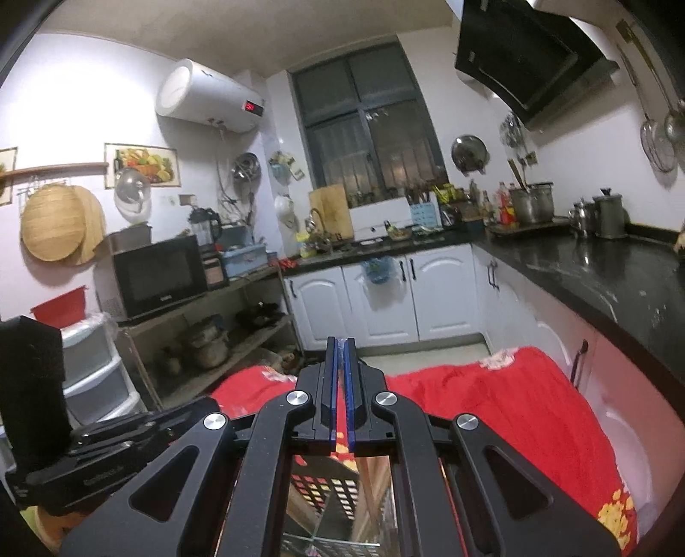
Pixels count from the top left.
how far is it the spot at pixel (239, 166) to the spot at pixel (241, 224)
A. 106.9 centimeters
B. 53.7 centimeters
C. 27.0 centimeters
B.
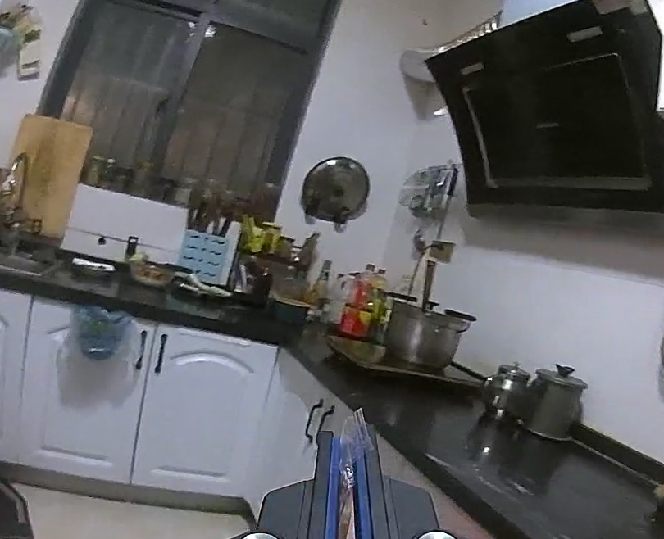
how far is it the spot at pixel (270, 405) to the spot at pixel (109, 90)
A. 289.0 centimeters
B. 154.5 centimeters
B.
